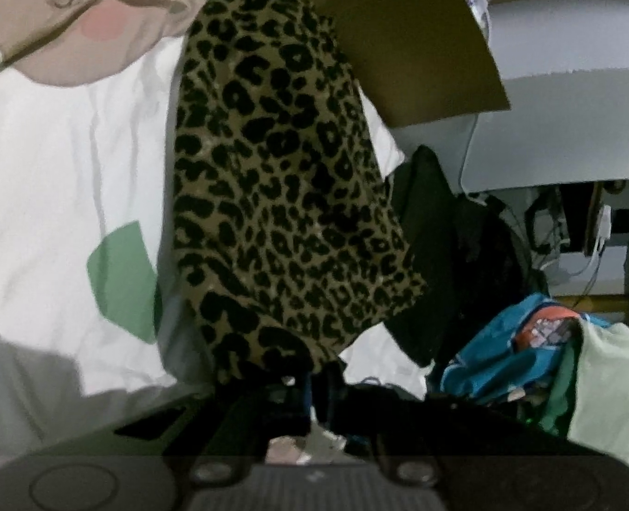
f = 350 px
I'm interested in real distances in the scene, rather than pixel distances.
how far apart pixel x=64, y=288 and pixel x=392, y=307
That's roughly 31 cm.

I'd like the distance from the camera to pixel x=116, y=485.
The camera is 4 cm from pixel x=116, y=485.

dist pixel x=116, y=485 to pixel x=241, y=45?
Estimated: 26 cm.

What's the z-distance of pixel x=61, y=458 from the camera?
It's roughly 5 cm from the lens.

From this vantage point, how far off is pixel x=241, y=45?
Close to 22 cm.

